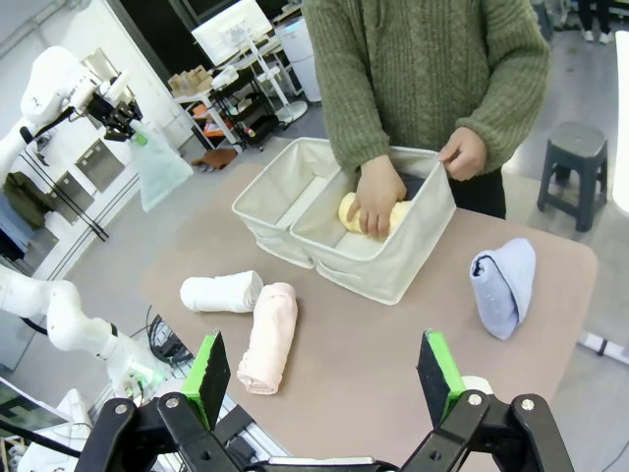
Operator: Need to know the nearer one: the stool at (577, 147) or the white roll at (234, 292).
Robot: white roll
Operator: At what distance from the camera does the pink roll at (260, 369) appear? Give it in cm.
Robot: 60.2
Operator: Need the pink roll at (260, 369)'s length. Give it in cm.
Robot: 22.7
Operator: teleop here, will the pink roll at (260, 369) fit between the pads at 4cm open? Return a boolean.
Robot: false
